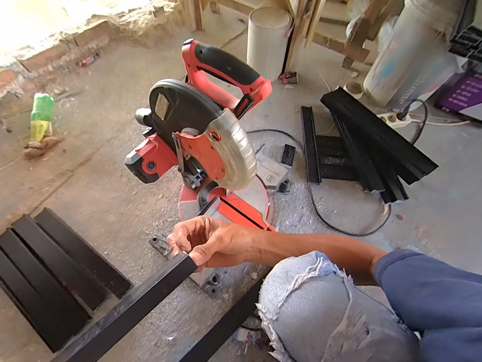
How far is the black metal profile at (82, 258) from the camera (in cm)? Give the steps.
Edge pixels: (38, 213), (126, 292)
True size ≈ 35.1 cm
Size in pixels = √((126 − 38)² + (292 − 213)²) = 118 px
Focal length ≈ 220 px
Depth = focal length × true size ÷ size in pixels = 220 × 35.1 ÷ 118 = 65.4 cm
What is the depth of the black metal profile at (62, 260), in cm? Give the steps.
Edge pixels: (16, 221), (101, 303)
True size ≈ 33.5 cm
Size in pixels = √((101 − 16)² + (303 − 221)²) = 118 px
Depth = focal length × true size ÷ size in pixels = 220 × 33.5 ÷ 118 = 62.5 cm
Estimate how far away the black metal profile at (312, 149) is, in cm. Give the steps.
Edge pixels: (306, 106), (315, 184)
True size ≈ 30.9 cm
Size in pixels = √((315 − 306)² + (184 − 106)²) = 79 px
Depth = focal length × true size ÷ size in pixels = 220 × 30.9 ÷ 79 = 86.1 cm
